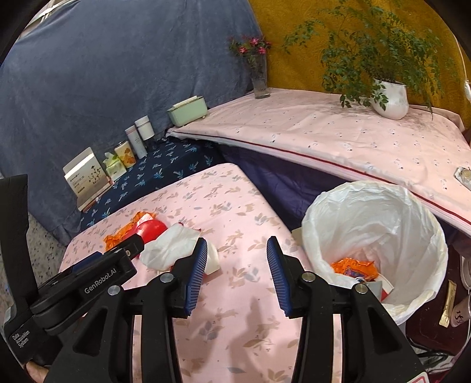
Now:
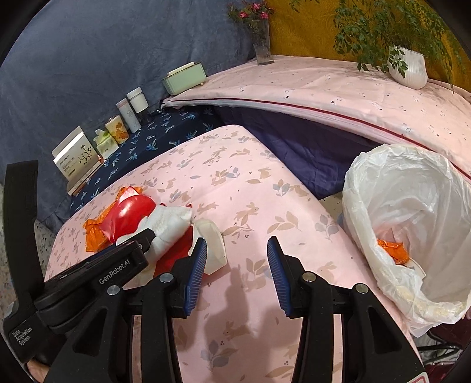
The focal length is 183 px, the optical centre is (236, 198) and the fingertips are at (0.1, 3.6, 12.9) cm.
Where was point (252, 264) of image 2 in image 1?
[236, 270]
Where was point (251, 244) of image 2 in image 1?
[236, 258]
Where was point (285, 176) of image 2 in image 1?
[264, 210]
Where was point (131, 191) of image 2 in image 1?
[147, 215]
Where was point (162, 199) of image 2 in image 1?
[172, 224]
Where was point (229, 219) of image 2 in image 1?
[222, 240]
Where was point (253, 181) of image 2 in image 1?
[240, 213]
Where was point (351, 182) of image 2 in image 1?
[309, 215]
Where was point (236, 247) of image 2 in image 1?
[226, 259]
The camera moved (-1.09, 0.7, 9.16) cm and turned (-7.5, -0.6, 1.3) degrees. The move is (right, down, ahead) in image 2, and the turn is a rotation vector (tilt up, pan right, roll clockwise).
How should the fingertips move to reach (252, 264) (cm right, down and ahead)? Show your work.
Same point in image 1: (236, 270)
Lens distortion: too large to triangulate
Estimated depth ≈ 17.0 cm
Right of the camera ≈ 1.5 cm
Down from the camera ≈ 6.4 cm
From the fingertips = (right, down, depth) - fingertips = (1.5, 6.4, 17.0) - (0.1, 3.6, 12.9) = (1.4, 2.8, 4.1) cm
Between the fingers? no
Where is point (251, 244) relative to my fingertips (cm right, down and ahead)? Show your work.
Same point in image 1: (236, 258)
Lens distortion: small
With the camera's turn undone = (236, 258) rotated by (7.5, 0.6, -1.3) degrees = (239, 232)
Shift in x = 239 - 251 = -12 px
Pixels from centre = 239 - 236 = 3 px
Depth = (focal length * move right - pixels from centre * move ahead) / shift = (183 * (-1.09) - 3 * 9.16) / (-12) = (-199.47 - 27.48) / (-12) = -226.95 / (-12) = 18.9 cm
Right of the camera ≈ 1.5 cm
Down from the camera ≈ 4.9 cm
From the fingertips = (right, down, depth) - fingertips = (1.5, 4.9, 18.9) - (0.1, 3.6, 12.9) = (1.4, 1.3, 6.0) cm
Between the fingers? no
